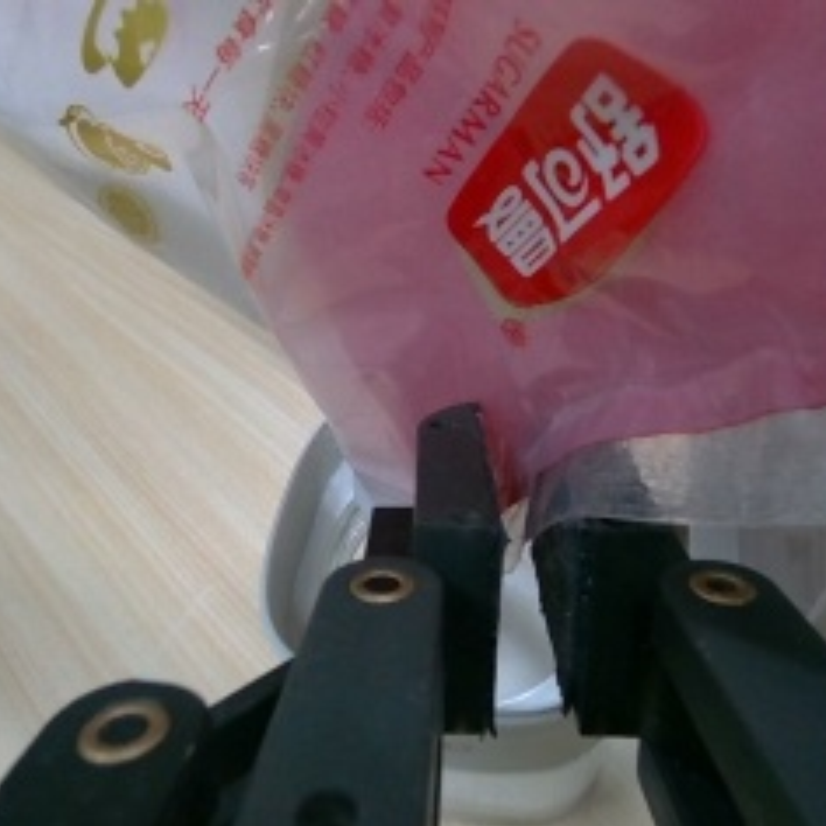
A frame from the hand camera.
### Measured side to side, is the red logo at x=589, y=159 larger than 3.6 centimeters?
no

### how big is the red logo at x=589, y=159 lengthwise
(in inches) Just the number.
1.0

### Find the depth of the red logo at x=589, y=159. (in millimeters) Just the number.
72

